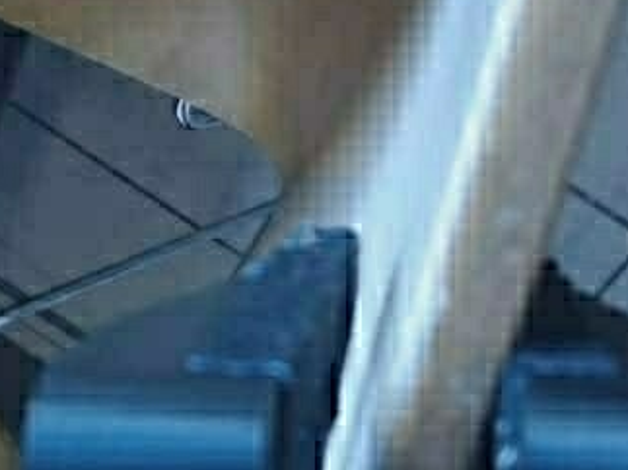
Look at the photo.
**Give me the range from the camera to the point at 187,131.**
The camera is 106.3 cm from the point at 187,131.

**Give me the range from the camera to the point at 623,276.**
The camera is 98.7 cm from the point at 623,276.

**Give me the range from the camera to the point at 72,228.**
The camera is 118.5 cm from the point at 72,228.

